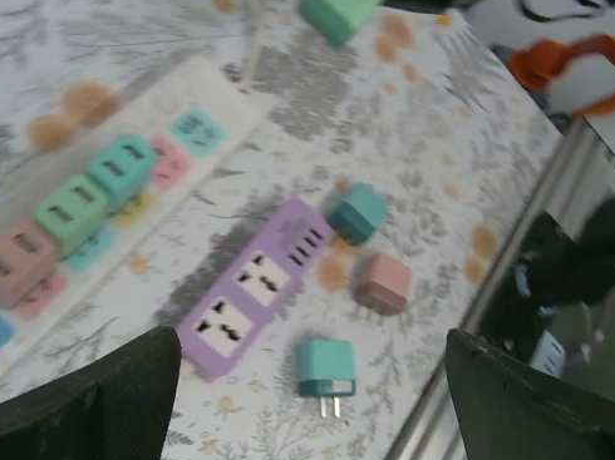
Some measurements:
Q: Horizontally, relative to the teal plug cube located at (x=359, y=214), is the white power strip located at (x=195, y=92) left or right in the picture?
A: left
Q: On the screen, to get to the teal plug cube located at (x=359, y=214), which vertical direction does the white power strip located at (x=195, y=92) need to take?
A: down
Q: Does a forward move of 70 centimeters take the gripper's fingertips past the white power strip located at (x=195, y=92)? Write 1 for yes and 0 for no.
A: 1
